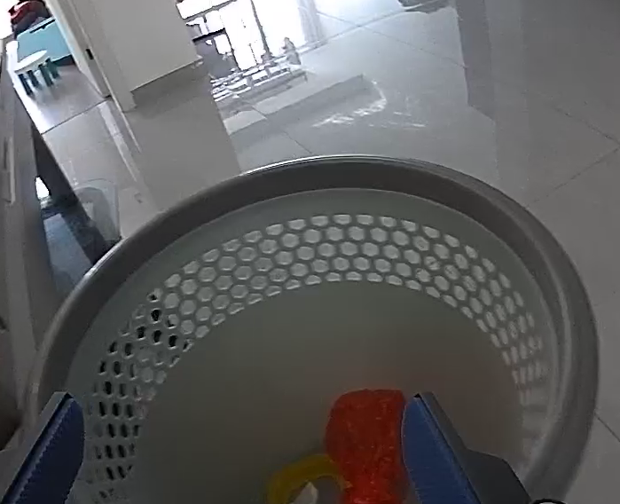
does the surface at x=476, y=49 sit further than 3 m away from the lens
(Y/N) N
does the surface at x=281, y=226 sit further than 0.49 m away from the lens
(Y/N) N
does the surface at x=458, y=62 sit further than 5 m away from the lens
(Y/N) N
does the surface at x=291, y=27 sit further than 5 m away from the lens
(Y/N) N
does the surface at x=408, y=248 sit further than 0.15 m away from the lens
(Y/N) Y
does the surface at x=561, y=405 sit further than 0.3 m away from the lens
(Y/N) N
